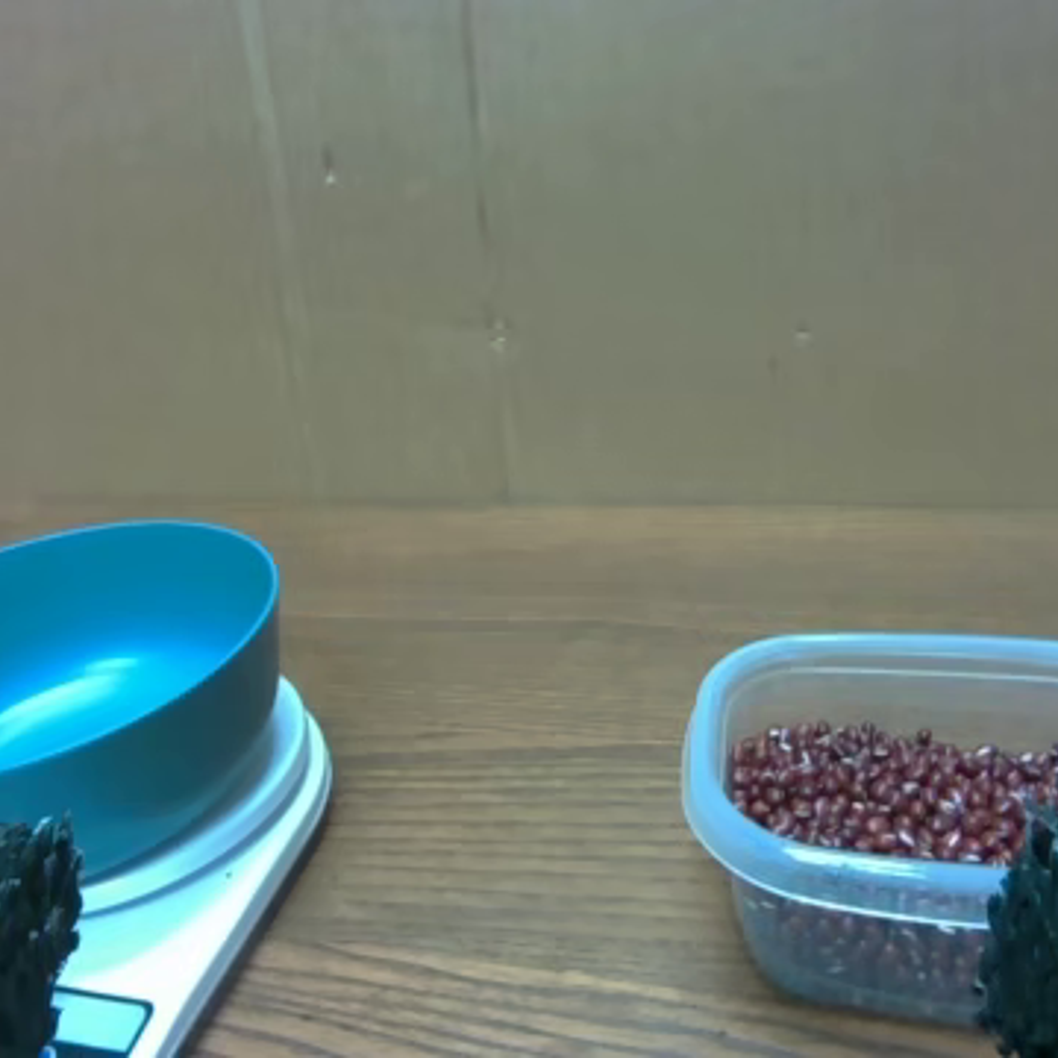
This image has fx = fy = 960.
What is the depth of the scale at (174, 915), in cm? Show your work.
True size ≈ 4.5 cm
Opposite edges: (147, 854), (260, 928)
Apparent size = √((260 - 147)² + (928 - 854)²) = 135 px
Distance = focal length × true size / apparent size = 960 × 4.5 / 135 = 32.0 cm
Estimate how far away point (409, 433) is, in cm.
65.8
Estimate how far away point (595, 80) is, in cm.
54.5
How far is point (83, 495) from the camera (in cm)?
73.9
